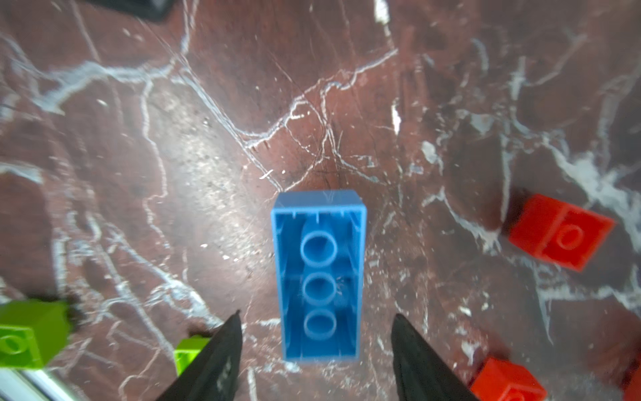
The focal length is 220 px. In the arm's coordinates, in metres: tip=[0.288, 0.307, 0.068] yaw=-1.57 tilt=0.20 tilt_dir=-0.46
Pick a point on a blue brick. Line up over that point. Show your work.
Blue brick: at (319, 274)
Where the gripper would land: (317, 324)
Offset right in the picture ~ 0.001 m
Offset up in the picture ~ 0.026 m
Picture right, in the arm's axes = (cos(yaw), sin(yaw)) = (cos(-1.57), sin(-1.57)) = (0.001, -1.000)
Picture up, in the arm's axes = (-sin(yaw), cos(yaw)) = (1.000, 0.001)
Move = offset right * picture right + offset up * picture up = 0.001 * (0.001, -1.000) + 0.026 * (1.000, 0.001) = (0.026, -0.001) m
New position = tip + move = (0.288, 0.307) + (0.026, -0.001) = (0.314, 0.306) m
Length of the move = sqrt(0.026**2 + (-0.001)**2) = 0.026 m
Lined up to begin with (within 0.02 m)? 0.026 >= 0.02, so no
